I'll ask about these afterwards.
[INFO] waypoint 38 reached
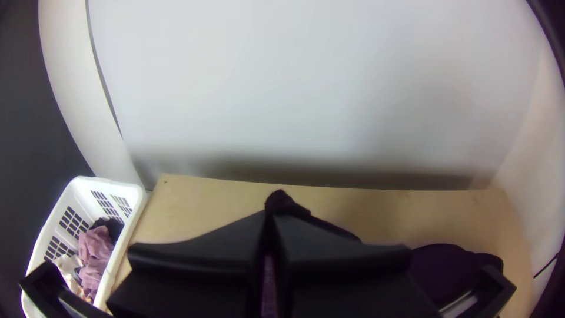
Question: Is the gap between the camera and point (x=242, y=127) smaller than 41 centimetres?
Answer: no

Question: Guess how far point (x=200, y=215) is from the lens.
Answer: roughly 38.5 centimetres

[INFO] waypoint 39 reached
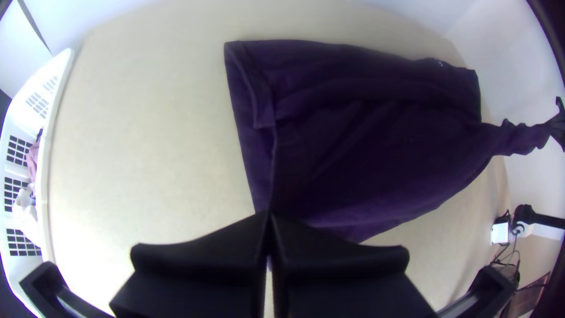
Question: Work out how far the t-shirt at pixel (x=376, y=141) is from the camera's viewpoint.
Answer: roughly 24.3 centimetres

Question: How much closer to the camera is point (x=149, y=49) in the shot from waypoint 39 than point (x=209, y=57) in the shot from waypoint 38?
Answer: 21.1 centimetres

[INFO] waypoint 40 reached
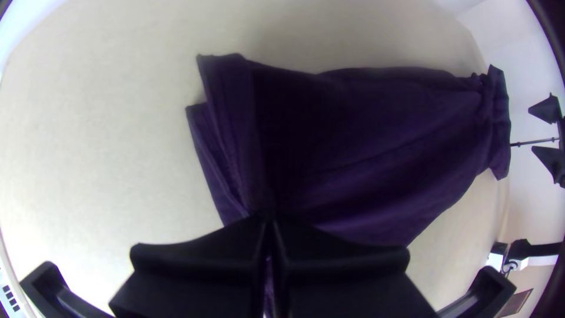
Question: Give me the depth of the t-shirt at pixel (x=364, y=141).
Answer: roughly 13.5 centimetres

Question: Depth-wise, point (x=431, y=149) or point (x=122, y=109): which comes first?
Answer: point (x=122, y=109)

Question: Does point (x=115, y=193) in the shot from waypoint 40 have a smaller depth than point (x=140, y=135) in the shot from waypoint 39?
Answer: yes

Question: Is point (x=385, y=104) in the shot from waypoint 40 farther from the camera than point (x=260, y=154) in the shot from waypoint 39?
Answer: no

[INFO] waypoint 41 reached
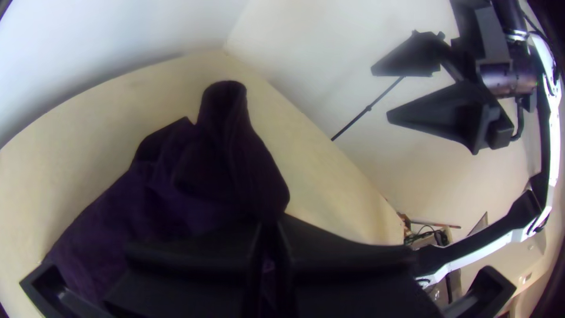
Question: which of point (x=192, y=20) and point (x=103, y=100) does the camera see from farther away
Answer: point (x=192, y=20)

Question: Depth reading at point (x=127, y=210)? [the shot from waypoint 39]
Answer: roughly 18.9 centimetres

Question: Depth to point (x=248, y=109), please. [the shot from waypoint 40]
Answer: roughly 12.3 centimetres

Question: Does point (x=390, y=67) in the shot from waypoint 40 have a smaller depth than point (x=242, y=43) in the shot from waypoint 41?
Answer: yes

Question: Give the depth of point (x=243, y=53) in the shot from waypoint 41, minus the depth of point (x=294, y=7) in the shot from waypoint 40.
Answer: 67.9 centimetres

